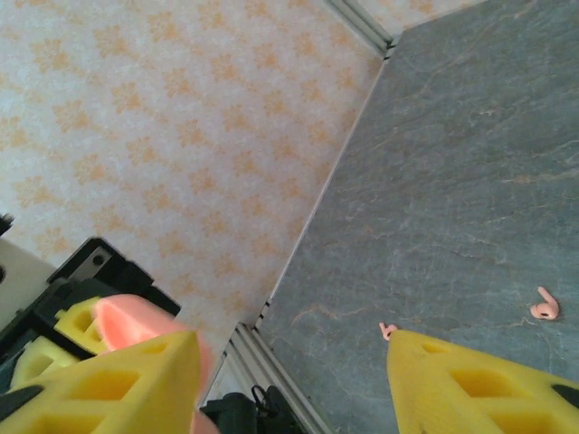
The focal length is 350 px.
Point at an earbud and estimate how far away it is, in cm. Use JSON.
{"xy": [545, 311], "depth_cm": 32.7}
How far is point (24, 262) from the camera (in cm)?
18.0
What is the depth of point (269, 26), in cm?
71.3
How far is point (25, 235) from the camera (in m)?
0.595
